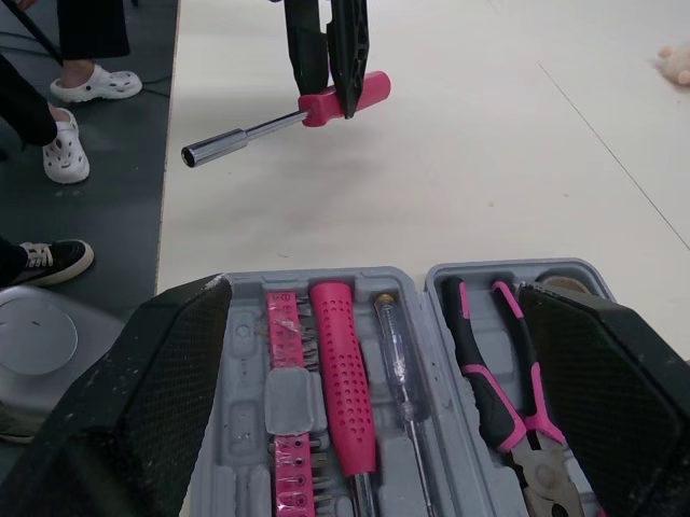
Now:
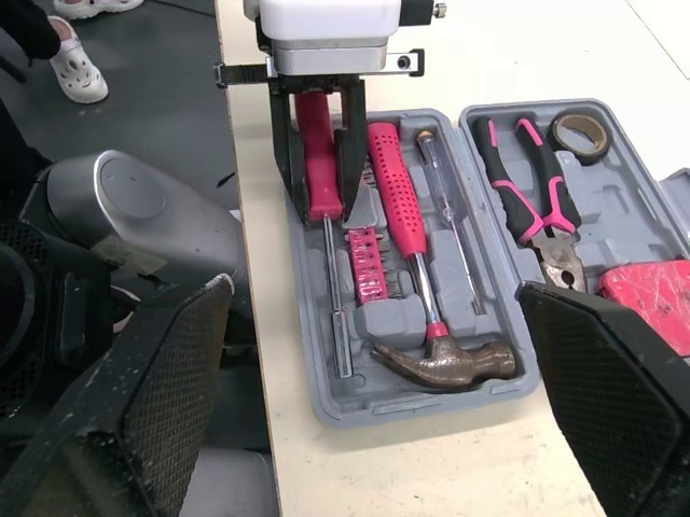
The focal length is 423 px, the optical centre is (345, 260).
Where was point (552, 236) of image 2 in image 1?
[538, 448]
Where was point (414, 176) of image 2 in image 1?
[367, 353]
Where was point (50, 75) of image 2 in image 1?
[36, 155]
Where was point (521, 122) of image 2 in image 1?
[497, 285]
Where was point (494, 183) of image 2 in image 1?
[465, 368]
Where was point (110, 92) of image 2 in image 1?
[91, 173]
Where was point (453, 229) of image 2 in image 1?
[412, 435]
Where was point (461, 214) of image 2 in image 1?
[423, 413]
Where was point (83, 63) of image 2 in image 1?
[69, 143]
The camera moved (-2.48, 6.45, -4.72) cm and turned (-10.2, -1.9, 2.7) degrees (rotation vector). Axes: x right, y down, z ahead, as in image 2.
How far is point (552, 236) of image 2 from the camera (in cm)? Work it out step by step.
In image 1: (538, 448)
Lens distortion: small
Without the rotation = (538, 448) rotated by (10.2, 1.9, -2.7) degrees = (550, 357)
Disparity in y = 357 - 236 = 121 px
Pixels from centre = 357 - 260 = 97 px
Depth = (focal length * move down - pixels from centre * move ahead) / disparity = (423 * 6.45 - 97 * (-4.72)) / 121 = (2728.35 - (-457.84)) / 121 = 3186.19 / 121 = 26.3 cm
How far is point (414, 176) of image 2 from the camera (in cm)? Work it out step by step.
In image 1: (367, 353)
Lens distortion: small
Without the rotation = (367, 353) rotated by (10.2, 1.9, -2.7) degrees = (383, 275)
Disparity in y = 275 - 176 = 99 px
Pixels from centre = 275 - 260 = 15 px
Depth = (focal length * move down - pixels from centre * move ahead) / disparity = (423 * 6.45 - 15 * (-4.72)) / 99 = (2728.35 - (-70.8)) / 99 = 2799.15 / 99 = 28.3 cm
